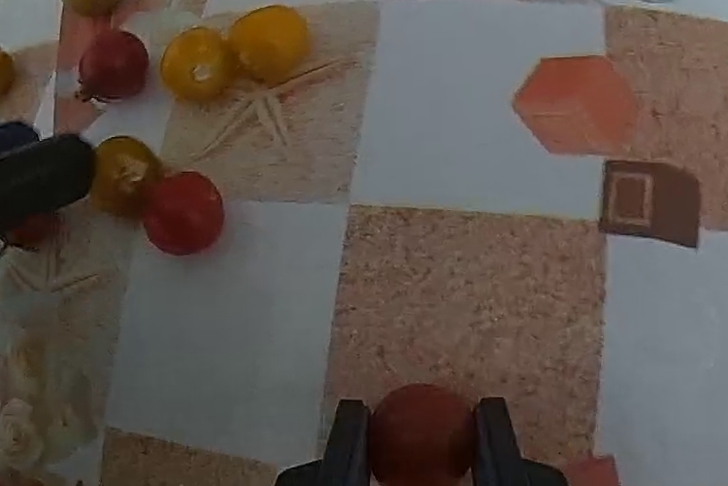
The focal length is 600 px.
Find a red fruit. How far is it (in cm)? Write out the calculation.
Location: (186, 213)
Endpoints: (182, 172), (182, 255)
Apparent span = 255 - 172 = 83 px
Actual span ≈ 2.1 cm
Depth = focal length × actual span / apparent span = 600 × 2.1 / 83 = 15.2 cm
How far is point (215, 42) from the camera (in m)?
0.15
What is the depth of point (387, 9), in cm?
16.6
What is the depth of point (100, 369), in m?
0.15
